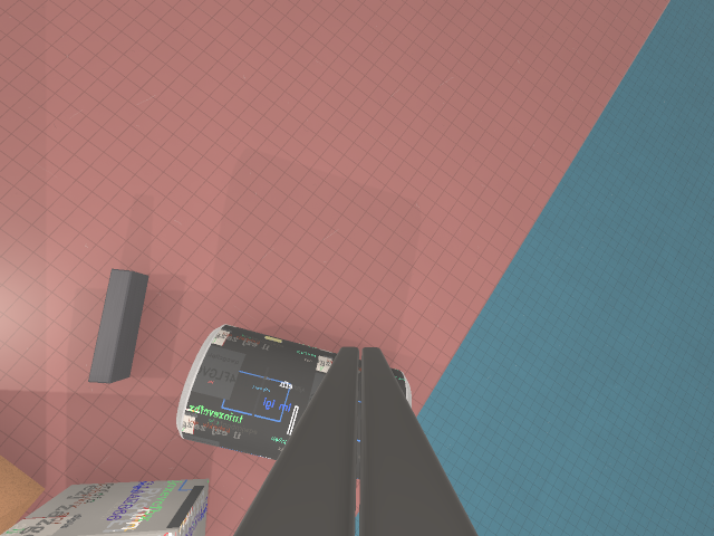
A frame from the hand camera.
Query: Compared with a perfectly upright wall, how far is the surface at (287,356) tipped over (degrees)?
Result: 38 degrees
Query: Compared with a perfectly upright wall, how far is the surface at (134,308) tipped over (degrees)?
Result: 0 degrees
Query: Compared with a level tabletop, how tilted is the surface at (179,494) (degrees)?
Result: 90 degrees
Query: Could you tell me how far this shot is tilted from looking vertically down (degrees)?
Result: 12 degrees
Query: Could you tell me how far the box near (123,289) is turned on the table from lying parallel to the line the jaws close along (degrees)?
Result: 86 degrees
